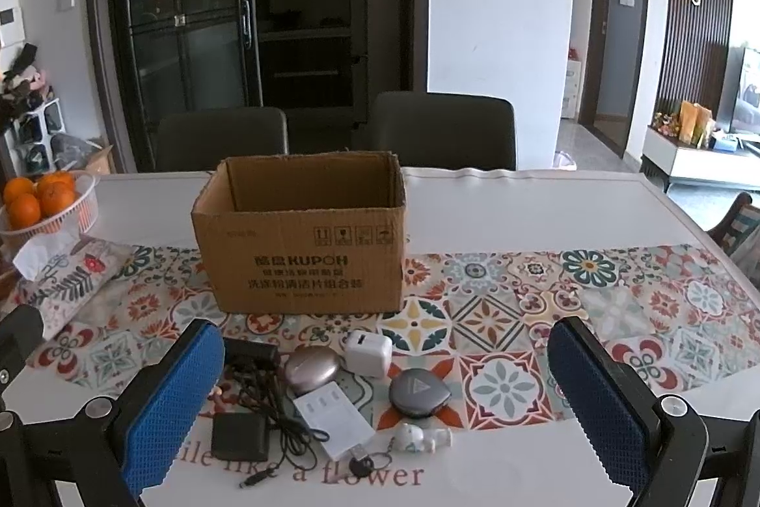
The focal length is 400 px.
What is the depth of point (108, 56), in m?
1.502
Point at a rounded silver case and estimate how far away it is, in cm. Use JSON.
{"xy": [312, 369], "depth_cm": 37.2}
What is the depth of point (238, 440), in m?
0.298
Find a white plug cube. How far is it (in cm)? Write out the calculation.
Position in the image: (369, 352)
Edges: (343, 349), (391, 359)
Apparent span = √((391 − 343)² + (359 − 349)²) = 49 px
Actual span ≈ 4.8 cm
Distance from the camera = focal length × actual span / apparent span = 400 × 4.8 / 49 = 39.2 cm
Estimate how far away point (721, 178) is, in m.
2.071
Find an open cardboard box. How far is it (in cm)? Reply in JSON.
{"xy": [307, 261], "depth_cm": 42.8}
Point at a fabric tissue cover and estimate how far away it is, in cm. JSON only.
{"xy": [66, 274], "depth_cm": 43.4}
